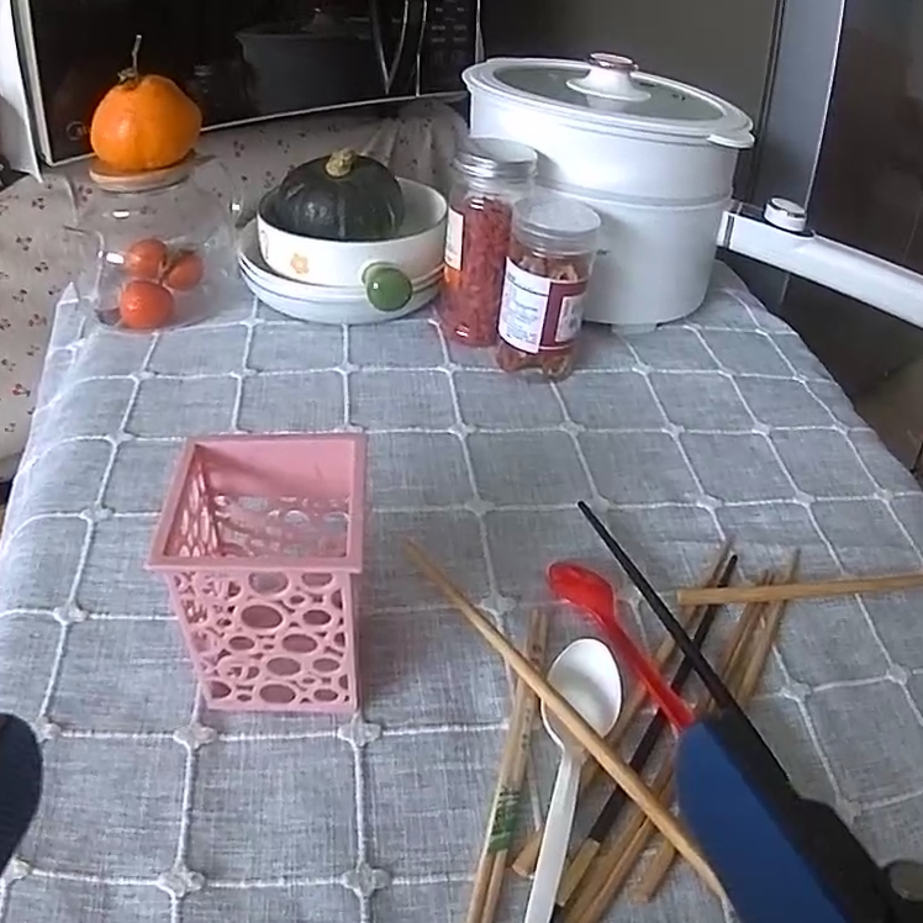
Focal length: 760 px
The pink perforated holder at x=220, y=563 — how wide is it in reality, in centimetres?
Something like 7.3 centimetres.
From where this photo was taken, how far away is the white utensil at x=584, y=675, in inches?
Depth: 12.9 inches.
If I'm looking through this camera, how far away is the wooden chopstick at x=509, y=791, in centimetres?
The camera is 28.8 centimetres from the wooden chopstick at x=509, y=791.
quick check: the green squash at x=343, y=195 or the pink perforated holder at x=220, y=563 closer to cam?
Going with the pink perforated holder.
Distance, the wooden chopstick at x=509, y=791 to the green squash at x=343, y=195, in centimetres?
Estimated: 42.4 centimetres.
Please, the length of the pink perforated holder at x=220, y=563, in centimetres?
I'd say 11.7 centimetres.
